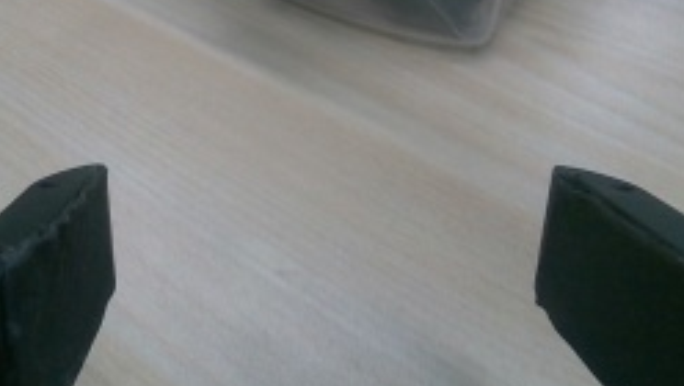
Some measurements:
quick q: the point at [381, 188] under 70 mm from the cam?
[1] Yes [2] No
[2] No
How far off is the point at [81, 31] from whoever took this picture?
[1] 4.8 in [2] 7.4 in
[2] 7.4 in
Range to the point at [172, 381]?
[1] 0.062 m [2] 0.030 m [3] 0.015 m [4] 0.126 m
[4] 0.126 m
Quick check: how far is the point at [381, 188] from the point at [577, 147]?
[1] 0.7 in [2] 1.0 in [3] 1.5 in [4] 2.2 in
[4] 2.2 in
